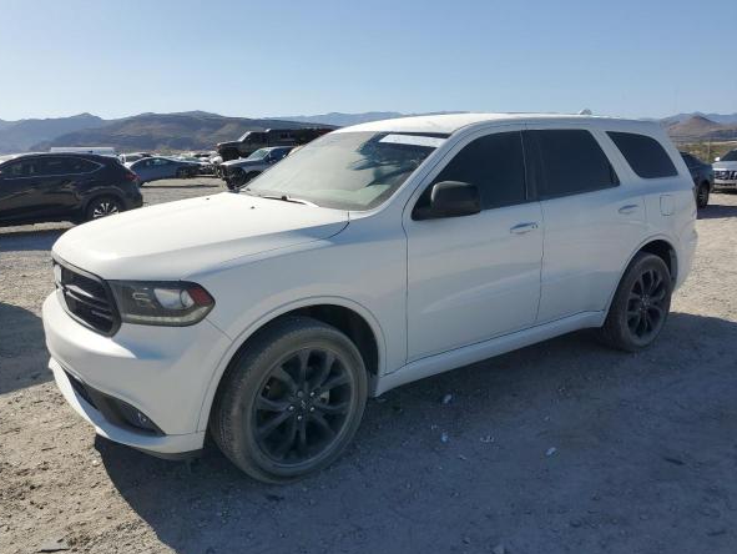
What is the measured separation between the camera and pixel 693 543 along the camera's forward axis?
284 centimetres

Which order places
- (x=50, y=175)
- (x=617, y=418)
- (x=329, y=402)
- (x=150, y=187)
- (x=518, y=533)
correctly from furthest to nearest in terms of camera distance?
(x=150, y=187)
(x=50, y=175)
(x=617, y=418)
(x=329, y=402)
(x=518, y=533)

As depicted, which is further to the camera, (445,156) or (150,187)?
(150,187)

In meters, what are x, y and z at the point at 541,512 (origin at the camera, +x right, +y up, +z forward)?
(0.83, -1.12, 3.06)

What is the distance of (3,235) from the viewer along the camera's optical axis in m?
12.4

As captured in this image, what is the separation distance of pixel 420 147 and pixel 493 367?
1871 mm

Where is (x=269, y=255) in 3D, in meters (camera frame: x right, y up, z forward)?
(-0.47, 0.10, 3.03)

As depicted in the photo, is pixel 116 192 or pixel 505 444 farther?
pixel 116 192

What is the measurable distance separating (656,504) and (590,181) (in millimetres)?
2370

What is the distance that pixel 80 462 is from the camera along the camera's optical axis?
11.4 feet

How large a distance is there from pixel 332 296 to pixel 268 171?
1908 millimetres

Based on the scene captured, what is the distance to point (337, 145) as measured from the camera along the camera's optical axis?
14.8ft

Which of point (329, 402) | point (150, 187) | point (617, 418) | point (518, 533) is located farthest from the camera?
point (150, 187)

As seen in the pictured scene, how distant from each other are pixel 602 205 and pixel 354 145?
185cm

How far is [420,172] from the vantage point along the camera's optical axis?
3.69 m

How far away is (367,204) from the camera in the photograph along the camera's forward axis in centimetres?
360

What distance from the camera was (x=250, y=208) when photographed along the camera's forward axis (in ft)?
12.5

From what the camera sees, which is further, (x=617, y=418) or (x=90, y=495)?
(x=617, y=418)

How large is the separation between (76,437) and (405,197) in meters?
2.39

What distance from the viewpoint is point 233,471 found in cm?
342

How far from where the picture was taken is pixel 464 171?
3.92m

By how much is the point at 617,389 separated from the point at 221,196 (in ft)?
10.1

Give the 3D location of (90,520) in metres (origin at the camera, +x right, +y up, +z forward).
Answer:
(-1.30, -1.14, 2.97)
